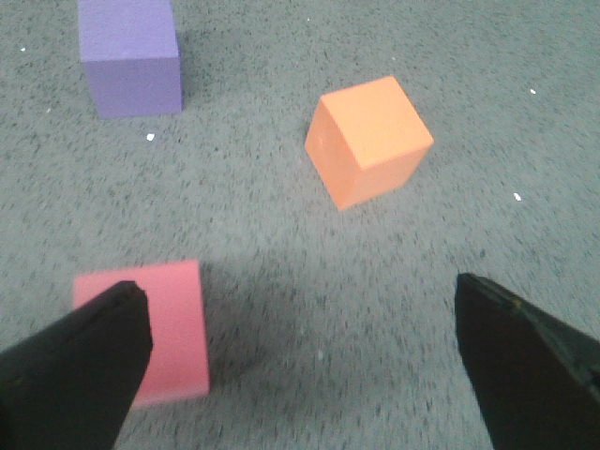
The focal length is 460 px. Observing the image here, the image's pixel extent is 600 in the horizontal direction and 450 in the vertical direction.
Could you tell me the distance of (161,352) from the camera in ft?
0.71

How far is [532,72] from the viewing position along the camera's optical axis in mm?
442

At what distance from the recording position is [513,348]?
0.08m

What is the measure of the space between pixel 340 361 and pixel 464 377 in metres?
0.08

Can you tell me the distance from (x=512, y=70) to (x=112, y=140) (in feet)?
1.18

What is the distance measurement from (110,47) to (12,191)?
0.11 m

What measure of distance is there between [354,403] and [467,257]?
0.442 feet

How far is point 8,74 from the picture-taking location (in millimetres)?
338

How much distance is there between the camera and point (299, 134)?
36.1 centimetres

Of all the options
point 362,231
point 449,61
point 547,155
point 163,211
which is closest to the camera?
point 163,211

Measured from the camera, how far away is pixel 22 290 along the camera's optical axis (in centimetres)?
27.5

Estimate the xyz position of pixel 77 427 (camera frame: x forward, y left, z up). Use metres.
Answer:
(0.077, 0.037, -0.037)

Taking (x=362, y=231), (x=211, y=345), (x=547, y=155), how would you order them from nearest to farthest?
(x=211, y=345) < (x=362, y=231) < (x=547, y=155)

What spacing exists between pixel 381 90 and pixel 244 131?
0.353ft

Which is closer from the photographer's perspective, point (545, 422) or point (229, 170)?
point (545, 422)

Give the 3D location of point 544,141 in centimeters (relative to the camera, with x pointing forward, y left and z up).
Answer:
(40.4, -21.2, 5.5)

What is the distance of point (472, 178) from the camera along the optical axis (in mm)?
372

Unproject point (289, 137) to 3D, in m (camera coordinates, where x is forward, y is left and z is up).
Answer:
(0.358, 0.009, 0.052)

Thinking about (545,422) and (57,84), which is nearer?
(545,422)

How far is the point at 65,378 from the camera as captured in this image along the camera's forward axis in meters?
0.07

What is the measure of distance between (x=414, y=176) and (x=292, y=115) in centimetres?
10.9

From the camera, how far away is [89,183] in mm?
311
